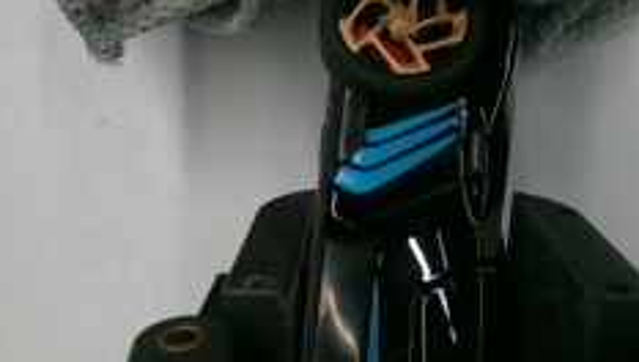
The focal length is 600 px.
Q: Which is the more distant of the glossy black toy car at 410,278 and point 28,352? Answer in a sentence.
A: Of the glossy black toy car at 410,278 and point 28,352, the more distant from the viewpoint is point 28,352.
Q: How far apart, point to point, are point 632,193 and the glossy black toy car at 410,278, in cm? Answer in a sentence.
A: Measured in 3D, the distance from point 632,193 to the glossy black toy car at 410,278 is 8.7 centimeters.
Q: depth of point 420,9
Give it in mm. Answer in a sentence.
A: Seen from the camera, point 420,9 lies at a depth of 83 millimeters.
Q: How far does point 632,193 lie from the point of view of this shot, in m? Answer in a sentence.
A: Point 632,193 sits 0.136 meters from the camera.
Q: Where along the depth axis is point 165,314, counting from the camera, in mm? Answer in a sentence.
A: Point 165,314 lies at roughly 136 millimeters from the camera.
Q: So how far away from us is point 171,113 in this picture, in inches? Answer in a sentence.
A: The camera sees point 171,113 at a depth of 5.8 inches.
